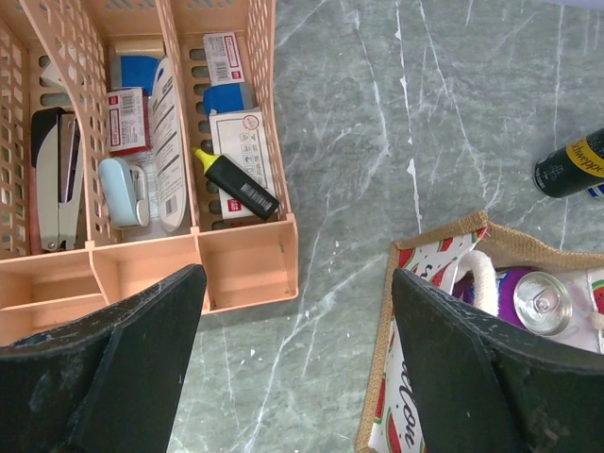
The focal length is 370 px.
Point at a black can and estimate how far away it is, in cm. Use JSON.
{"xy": [573, 169], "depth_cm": 41.5}
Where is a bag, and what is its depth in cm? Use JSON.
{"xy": [430, 254], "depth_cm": 33.2}
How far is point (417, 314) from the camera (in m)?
0.119
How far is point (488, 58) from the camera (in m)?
0.511
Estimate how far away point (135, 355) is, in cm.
9.1
